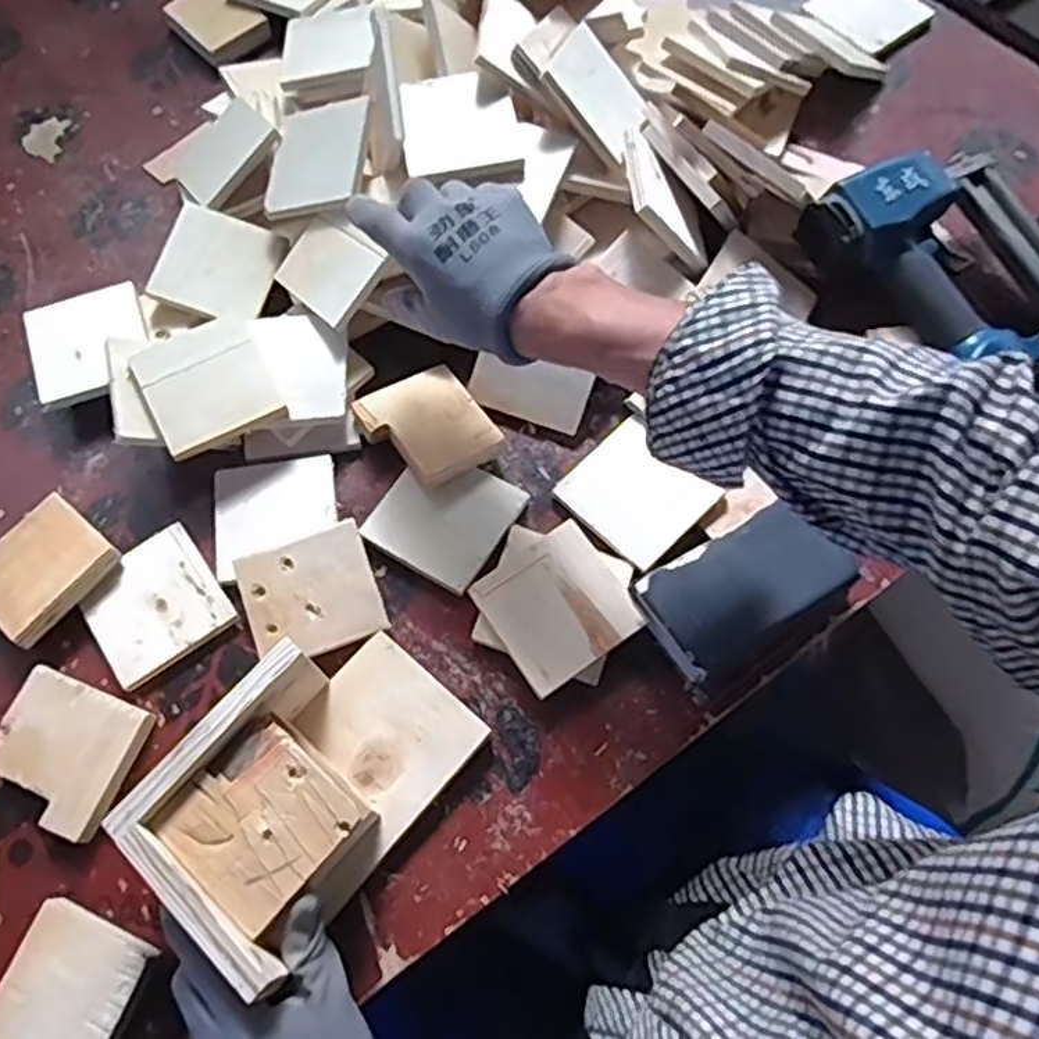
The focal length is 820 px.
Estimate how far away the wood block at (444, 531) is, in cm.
60.8
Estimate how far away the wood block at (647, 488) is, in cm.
59.5
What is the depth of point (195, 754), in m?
0.446
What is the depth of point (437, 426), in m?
0.619
